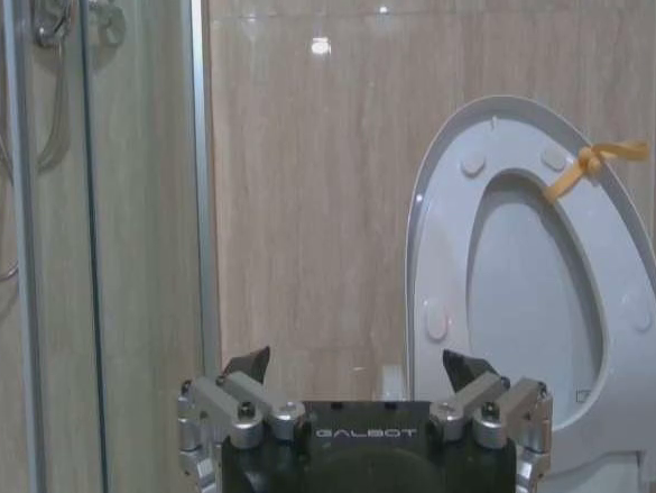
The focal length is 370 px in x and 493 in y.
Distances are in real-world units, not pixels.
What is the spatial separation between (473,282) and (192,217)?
0.593m

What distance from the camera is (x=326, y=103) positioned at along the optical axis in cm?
85.0

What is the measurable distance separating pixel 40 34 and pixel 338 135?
21.50 inches

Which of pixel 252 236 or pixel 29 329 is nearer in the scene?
pixel 29 329

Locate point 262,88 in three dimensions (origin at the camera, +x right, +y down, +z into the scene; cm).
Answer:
(-15.2, -27.5, 85.1)

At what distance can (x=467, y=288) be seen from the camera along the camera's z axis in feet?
1.796

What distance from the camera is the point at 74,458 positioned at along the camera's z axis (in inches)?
19.40

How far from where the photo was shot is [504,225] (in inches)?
23.55

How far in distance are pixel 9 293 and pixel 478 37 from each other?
1204mm

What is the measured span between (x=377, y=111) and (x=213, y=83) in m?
0.382

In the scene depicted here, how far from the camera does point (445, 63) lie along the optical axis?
33.20 inches

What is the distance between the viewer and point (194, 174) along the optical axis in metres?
0.817

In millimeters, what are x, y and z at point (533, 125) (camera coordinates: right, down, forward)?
(353, -156, 611)

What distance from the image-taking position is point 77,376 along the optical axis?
0.494 m

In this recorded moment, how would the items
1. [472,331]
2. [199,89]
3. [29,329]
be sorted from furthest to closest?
[199,89], [472,331], [29,329]

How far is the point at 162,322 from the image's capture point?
0.733 metres

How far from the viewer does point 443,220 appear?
570mm

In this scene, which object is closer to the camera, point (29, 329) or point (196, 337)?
point (29, 329)

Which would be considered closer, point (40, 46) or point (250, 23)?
point (40, 46)

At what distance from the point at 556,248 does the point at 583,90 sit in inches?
17.36

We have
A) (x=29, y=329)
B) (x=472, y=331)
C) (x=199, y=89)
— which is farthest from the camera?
(x=199, y=89)

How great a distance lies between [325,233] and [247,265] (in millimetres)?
189

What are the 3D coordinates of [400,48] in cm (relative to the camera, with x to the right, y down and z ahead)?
(17.0, -34.6, 84.4)
